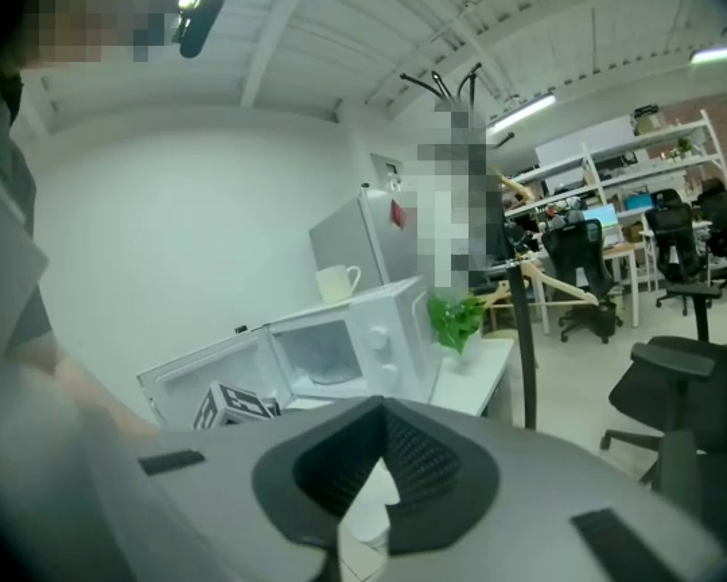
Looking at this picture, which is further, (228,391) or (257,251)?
(257,251)

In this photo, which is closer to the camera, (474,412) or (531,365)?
(474,412)

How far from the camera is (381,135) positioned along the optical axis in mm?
1785

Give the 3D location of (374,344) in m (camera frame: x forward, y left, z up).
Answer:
(0.358, -0.020, -0.096)

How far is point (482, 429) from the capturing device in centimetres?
6.1

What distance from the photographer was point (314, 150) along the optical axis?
1.548 meters

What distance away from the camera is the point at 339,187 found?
163.7 centimetres

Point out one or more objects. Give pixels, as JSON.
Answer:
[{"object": "microwave", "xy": [357, 341]}]

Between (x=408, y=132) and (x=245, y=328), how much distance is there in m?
2.710

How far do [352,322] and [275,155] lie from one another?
1.567m

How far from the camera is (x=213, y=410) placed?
0.154m

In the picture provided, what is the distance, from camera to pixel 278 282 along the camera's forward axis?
125.9 centimetres

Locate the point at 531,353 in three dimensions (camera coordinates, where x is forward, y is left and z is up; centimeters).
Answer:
(53.4, -55.6, -21.3)

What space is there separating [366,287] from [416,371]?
2.535 feet

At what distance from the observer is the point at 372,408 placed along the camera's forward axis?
89mm

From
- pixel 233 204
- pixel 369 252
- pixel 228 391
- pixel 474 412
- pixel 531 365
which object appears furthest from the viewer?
pixel 233 204

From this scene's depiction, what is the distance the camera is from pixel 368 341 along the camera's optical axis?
1.202ft

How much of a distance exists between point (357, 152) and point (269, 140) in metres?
0.756
